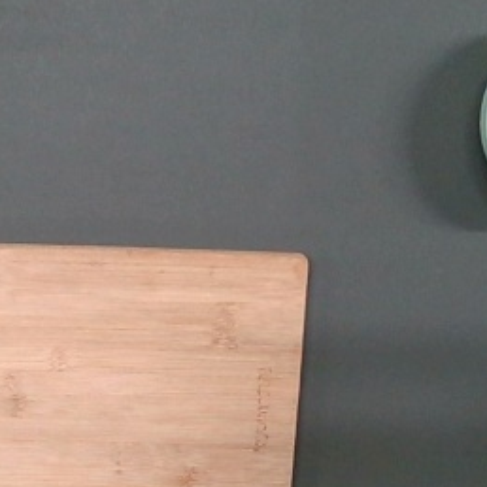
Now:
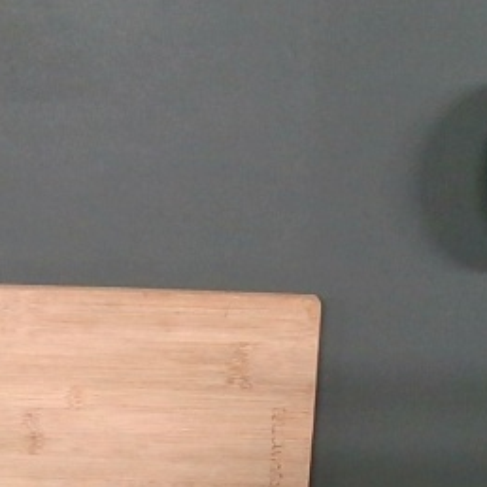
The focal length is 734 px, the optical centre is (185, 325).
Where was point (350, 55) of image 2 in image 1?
[339, 4]
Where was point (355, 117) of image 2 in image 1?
[345, 70]
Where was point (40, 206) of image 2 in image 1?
[19, 162]
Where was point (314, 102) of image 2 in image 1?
[302, 54]
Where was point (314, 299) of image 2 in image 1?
[301, 257]
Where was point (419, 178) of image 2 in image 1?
[409, 133]
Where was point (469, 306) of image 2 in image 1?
[457, 265]
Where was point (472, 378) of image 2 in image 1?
[459, 337]
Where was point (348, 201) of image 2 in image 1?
[336, 156]
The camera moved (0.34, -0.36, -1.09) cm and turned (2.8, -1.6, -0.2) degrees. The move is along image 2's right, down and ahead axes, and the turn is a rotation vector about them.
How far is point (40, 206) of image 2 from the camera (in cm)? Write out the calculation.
Same point in image 1: (19, 162)
Lens distortion: small
With the camera's turn undone = (19, 162) rotated by (-2.8, 1.6, 0.2) degrees = (42, 200)
Shift in y = 200 - 206 = -6 px, too small to triangulate
Estimated depth ≈ 53.7 cm
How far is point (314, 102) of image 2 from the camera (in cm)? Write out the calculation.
Same point in image 1: (302, 54)
Lens distortion: small
With the camera's turn undone = (302, 54) rotated by (-2.8, 1.6, 0.2) degrees = (322, 93)
Shift in y = 93 - 102 = -9 px, too small to triangulate
Estimated depth ≈ 51.9 cm
